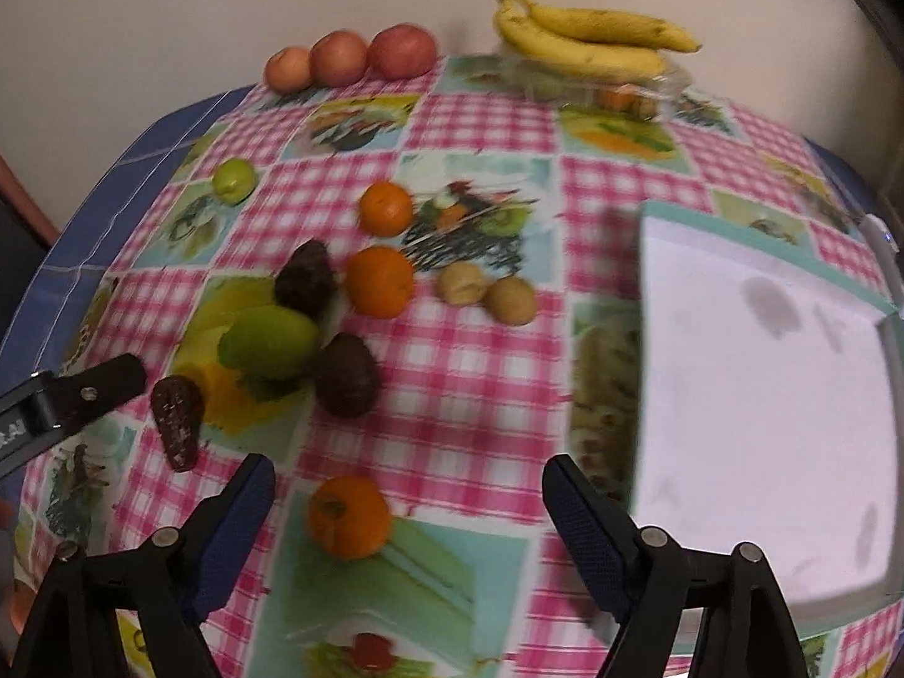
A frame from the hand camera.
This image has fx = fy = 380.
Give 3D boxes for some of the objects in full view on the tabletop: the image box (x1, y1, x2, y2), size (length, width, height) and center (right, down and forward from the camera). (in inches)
1. dark brown avocado: [314, 332, 382, 418]; [1.5, 1.2, 1.1]; [-1.9, 0.8, 7.1] in
2. green mango: [218, 304, 319, 380]; [2.4, 1.3, 1.3]; [-3.8, 0.2, 7.4] in
3. small beige potato: [483, 276, 539, 326]; [0.9, 0.8, 0.8]; [1.2, -0.6, 7.7] in
4. orange fruit: [345, 246, 414, 319]; [1.3, 1.1, 1.4]; [-1.4, -1.0, 7.8] in
5. small beige potato: [436, 261, 491, 306]; [1.1, 0.7, 0.8]; [0.2, -1.1, 8.1] in
6. orange fruit: [358, 182, 413, 237]; [1.2, 1.1, 1.2]; [-1.5, -3.1, 9.1] in

